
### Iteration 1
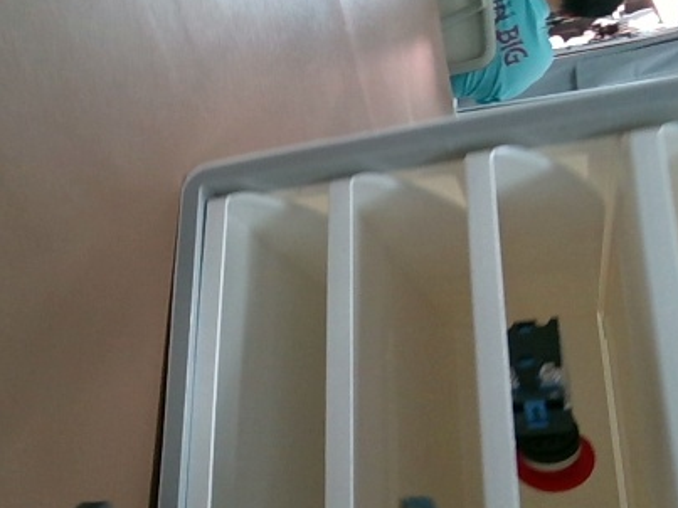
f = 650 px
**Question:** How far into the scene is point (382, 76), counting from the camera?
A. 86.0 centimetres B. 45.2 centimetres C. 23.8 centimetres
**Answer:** A


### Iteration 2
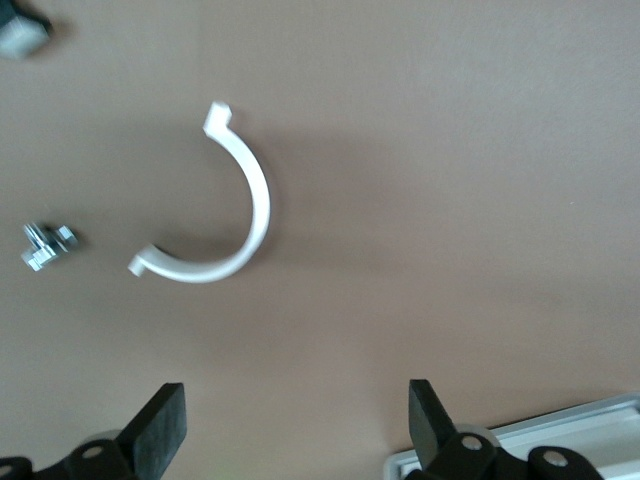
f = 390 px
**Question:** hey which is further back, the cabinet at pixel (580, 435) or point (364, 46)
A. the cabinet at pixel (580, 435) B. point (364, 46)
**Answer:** A

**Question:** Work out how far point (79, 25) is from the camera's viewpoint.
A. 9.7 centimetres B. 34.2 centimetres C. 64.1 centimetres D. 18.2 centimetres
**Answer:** B

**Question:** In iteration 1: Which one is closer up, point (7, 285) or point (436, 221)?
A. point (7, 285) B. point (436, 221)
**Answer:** A

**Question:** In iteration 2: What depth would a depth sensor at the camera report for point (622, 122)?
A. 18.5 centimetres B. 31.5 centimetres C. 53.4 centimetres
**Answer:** B

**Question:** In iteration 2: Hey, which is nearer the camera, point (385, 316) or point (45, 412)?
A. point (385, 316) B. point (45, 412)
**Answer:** A

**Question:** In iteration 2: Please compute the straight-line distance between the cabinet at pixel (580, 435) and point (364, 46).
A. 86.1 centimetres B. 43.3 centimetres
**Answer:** B

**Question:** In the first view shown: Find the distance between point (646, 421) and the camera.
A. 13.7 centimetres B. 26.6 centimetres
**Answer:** B

